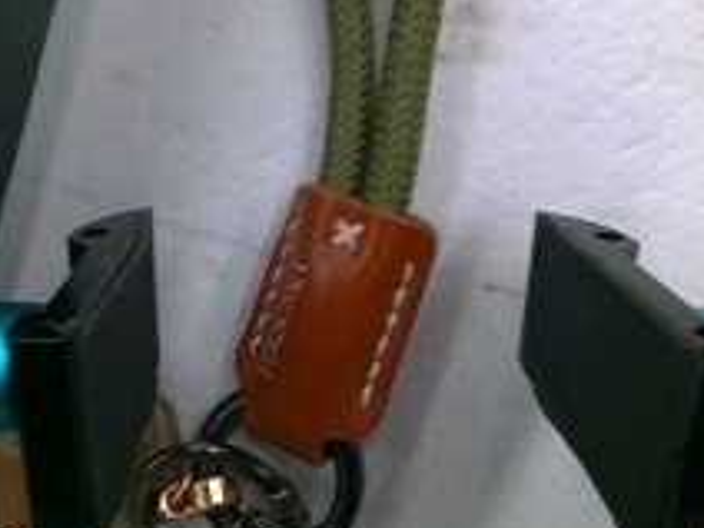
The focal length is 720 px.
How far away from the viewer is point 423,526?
0.12 metres

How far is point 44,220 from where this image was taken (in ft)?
0.36

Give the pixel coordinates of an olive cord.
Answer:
(413, 4)

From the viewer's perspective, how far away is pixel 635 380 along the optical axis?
0.238 ft

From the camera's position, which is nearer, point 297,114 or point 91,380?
point 91,380

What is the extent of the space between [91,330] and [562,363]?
53mm

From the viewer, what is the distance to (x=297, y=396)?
10.2 cm

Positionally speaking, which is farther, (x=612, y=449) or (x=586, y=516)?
(x=586, y=516)

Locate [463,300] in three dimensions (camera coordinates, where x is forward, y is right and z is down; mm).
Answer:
(115, 17, 6)

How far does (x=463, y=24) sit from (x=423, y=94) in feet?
0.05

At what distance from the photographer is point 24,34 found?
0.318 ft

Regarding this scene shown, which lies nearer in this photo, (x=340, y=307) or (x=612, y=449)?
(x=612, y=449)

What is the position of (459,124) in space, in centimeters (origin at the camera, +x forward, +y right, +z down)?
(11.1, 1.6, -2.1)

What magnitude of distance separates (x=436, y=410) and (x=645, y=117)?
0.06 metres

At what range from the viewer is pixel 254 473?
0.11 metres

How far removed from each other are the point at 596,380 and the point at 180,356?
0.06 meters

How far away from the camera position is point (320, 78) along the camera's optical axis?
0.11 m

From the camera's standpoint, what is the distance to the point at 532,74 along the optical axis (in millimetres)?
110
